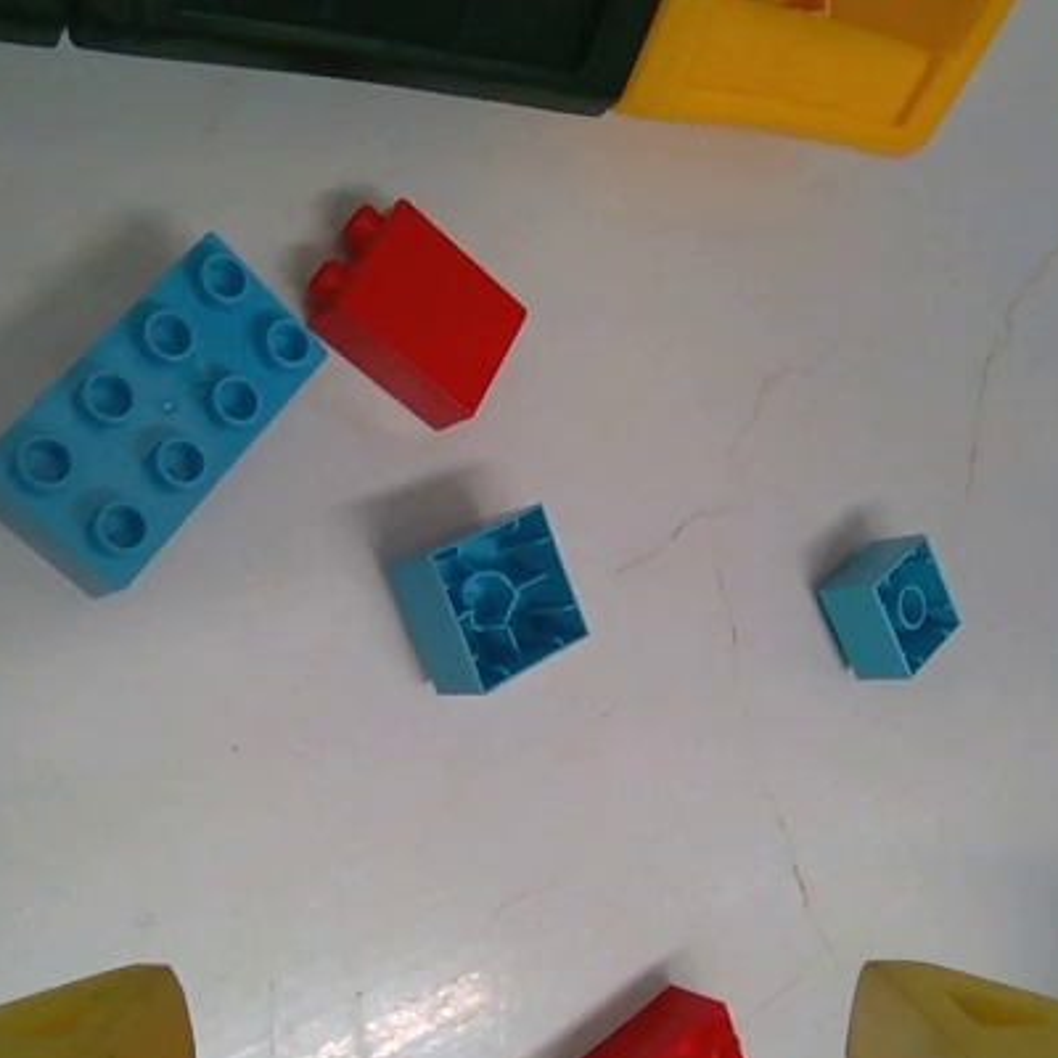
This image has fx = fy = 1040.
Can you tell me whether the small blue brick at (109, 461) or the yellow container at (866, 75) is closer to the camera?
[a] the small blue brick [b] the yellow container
a
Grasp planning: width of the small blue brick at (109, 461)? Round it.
0.03 m
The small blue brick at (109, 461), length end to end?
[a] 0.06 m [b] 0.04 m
a
